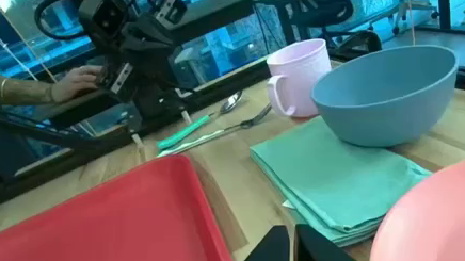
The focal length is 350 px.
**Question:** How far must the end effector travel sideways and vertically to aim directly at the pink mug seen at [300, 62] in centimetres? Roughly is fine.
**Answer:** right 5, up 4

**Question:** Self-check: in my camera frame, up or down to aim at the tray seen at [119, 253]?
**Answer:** down

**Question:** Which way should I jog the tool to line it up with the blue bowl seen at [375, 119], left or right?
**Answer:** right

